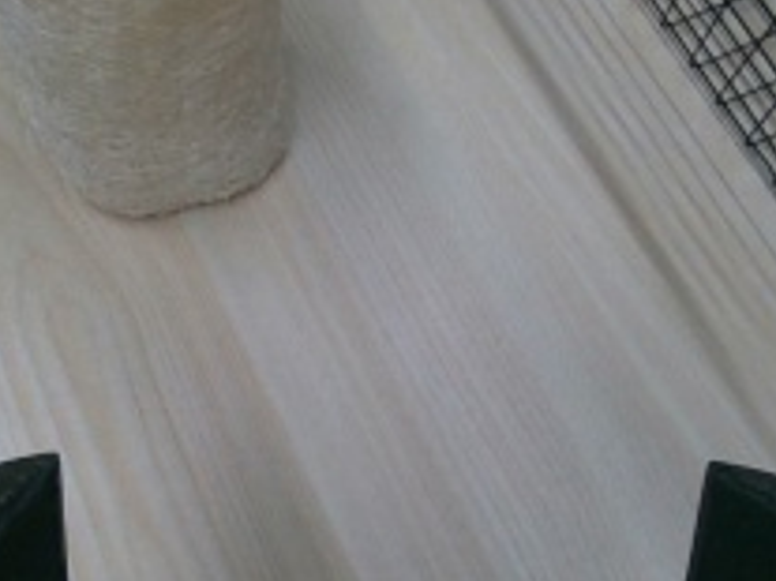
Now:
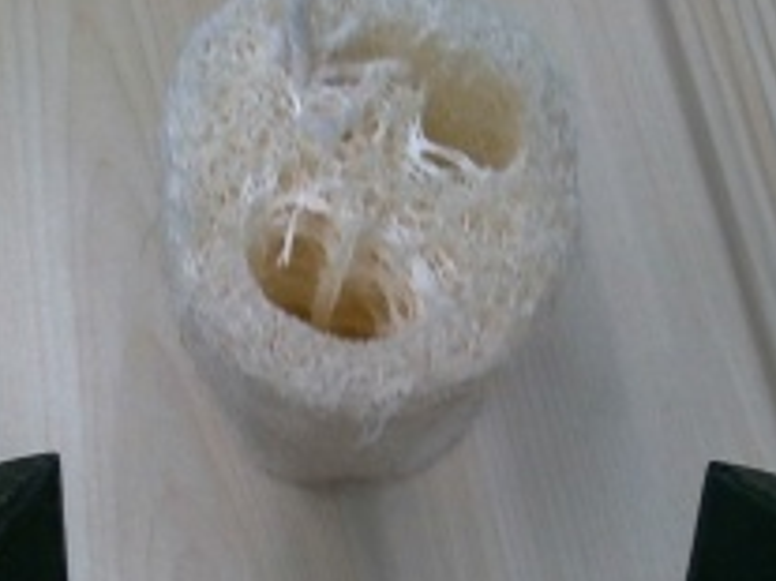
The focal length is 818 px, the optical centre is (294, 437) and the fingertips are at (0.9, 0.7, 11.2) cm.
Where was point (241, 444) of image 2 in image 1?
[88, 195]
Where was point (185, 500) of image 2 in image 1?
[45, 257]
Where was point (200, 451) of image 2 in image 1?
[52, 216]
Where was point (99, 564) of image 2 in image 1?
out of view
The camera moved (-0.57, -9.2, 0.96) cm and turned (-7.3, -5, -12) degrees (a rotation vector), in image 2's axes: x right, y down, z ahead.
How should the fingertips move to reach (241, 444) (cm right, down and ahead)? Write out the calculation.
Same point in image 1: (88, 195)
Lens distortion: small
With the camera's turn undone = (88, 195) rotated by (7.3, 5, 12) degrees = (221, 50)
Disparity in y = 50 - 444 = -394 px
Pixels from centre = 50 - 437 = -387 px
Depth = (focal length × move down - pixels from centre × move ahead) / disparity = (818 × (-9.2) - (-387) × 0.96) / (-394) = (-7525.6 - (-371.52)) / (-394) = -7154.08 / (-394) = 18.2 cm
Right of the camera = (x - centre x) × depth / focal length = (241 - 294) × 18.2 / 818 = -1.2 cm
Down from the camera = (y - centre y) × depth / focal length = (444 - 437) × 18.2 / 818 = 0.2 cm
Offset = (right, down, depth) - fingertips = (-1.2, 0.2, 18.2) - (0.9, 0.7, 11.2) = (-2.1, -0.5, 7.0) cm
Between the fingers? no
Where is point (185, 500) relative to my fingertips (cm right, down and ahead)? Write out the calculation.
Same point in image 1: (45, 257)
Lens distortion: small
With the camera's turn undone = (45, 257) rotated by (7.3, 5, 12) degrees = (167, 107)
Disparity in y = 107 - 500 = -393 px
Pixels from centre = 107 - 437 = -330 px
Depth = (focal length × move down - pixels from centre × move ahead) / disparity = (818 × (-9.2) - (-330) × 0.96) / (-393) = (-7525.6 - (-316.8)) / (-393) = -7208.8 / (-393) = 18.3 cm
Right of the camera = (x - centre x) × depth / focal length = (185 - 294) × 18.3 / 818 = -2.4 cm
Down from the camera = (y - centre y) × depth / focal length = (500 - 437) × 18.3 / 818 = 1.4 cm
Offset = (right, down, depth) - fingertips = (-2.4, 1.4, 18.3) - (0.9, 0.7, 11.2) = (-3.3, 0.7, 7.1) cm
Between the fingers? no
